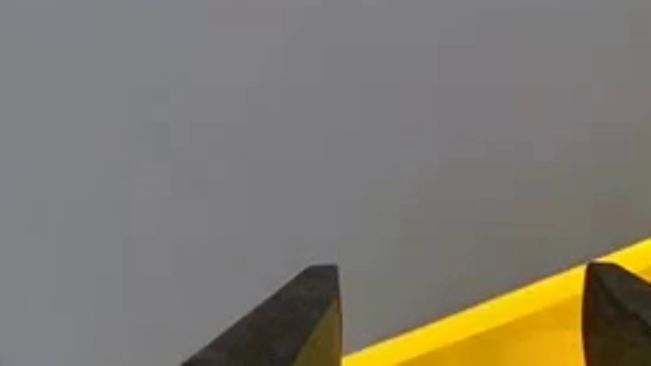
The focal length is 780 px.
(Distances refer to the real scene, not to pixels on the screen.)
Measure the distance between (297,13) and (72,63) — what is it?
6.4 cm

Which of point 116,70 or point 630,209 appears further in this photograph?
point 116,70

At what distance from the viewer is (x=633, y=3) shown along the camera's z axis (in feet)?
0.616

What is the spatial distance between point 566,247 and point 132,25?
0.425 ft

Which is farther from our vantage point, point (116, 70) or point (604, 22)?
point (116, 70)

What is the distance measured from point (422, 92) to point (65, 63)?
0.322ft

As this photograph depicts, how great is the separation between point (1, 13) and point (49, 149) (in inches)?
1.56

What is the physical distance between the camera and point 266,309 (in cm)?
8.8

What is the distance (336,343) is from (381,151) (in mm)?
115

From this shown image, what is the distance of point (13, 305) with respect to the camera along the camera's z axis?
230 millimetres

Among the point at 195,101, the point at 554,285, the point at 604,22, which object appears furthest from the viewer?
the point at 195,101

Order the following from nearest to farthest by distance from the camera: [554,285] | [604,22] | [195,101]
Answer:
[554,285], [604,22], [195,101]

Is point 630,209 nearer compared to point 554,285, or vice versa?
point 554,285

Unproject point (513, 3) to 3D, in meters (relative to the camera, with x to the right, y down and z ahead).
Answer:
(0.048, -0.046, 0.194)

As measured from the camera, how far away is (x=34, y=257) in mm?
227

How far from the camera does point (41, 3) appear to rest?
22.0 centimetres

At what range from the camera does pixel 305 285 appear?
0.097 metres

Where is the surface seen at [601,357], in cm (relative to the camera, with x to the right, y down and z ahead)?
(3.5, 2.2, 9.6)

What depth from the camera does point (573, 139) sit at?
194 millimetres

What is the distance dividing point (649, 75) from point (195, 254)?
12.9 centimetres

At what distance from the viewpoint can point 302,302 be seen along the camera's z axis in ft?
0.297

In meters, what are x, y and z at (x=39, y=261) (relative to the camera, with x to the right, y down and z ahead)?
(-0.080, 0.022, 0.227)

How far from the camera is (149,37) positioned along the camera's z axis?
21.4 centimetres
